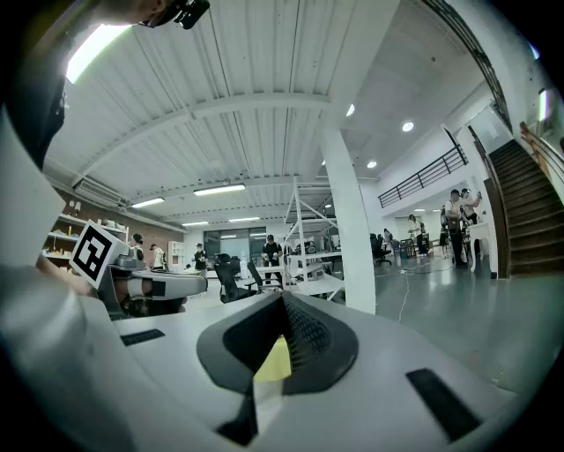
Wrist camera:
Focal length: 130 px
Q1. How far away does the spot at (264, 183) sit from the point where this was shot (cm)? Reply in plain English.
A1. The depth of the spot at (264, 183) is 304.8 cm.

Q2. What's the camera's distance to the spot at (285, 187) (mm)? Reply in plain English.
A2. In this image, the depth of the spot at (285, 187) is roughly 3709 mm.

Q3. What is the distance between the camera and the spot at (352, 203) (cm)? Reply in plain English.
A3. The spot at (352, 203) has a depth from the camera of 132.9 cm.

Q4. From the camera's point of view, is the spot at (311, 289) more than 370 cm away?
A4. no

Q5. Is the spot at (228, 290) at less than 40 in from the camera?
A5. no

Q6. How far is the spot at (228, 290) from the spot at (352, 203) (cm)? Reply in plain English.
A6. The actual distance between the spot at (228, 290) and the spot at (352, 203) is close to 212.9 cm.

